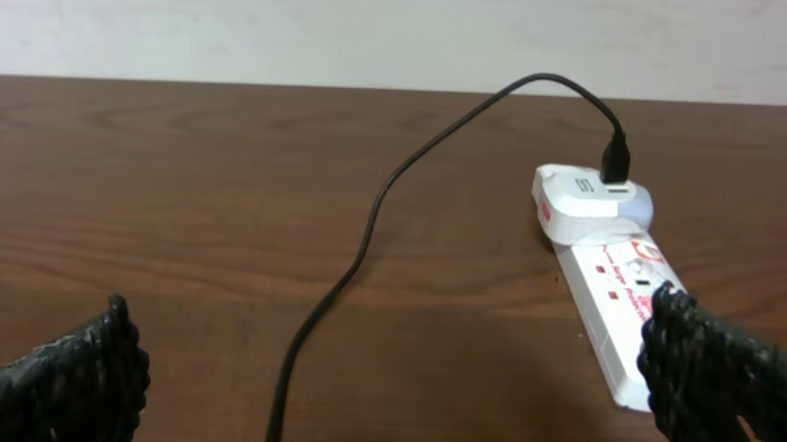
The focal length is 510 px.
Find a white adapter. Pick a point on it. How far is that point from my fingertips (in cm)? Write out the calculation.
Where the fingertips would meet: pixel (381, 355), depth ≈ 9.5 cm
White adapter: pixel (594, 215), depth ≈ 32.6 cm
Forward = object depth - fingertip depth = 32.6 - 9.5 = 23.1 cm
Right of the fingertips ≈ 13.7 cm
Down from the fingertips ≈ -0.5 cm
Total distance = sqrt(forward^2 + right^2 + down^2) = sqrt(23.1^2 + 13.7^2 + (-0.5)^2) = 26.9 cm
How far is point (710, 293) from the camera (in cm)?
33.5
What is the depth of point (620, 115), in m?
0.57
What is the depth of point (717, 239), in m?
0.38
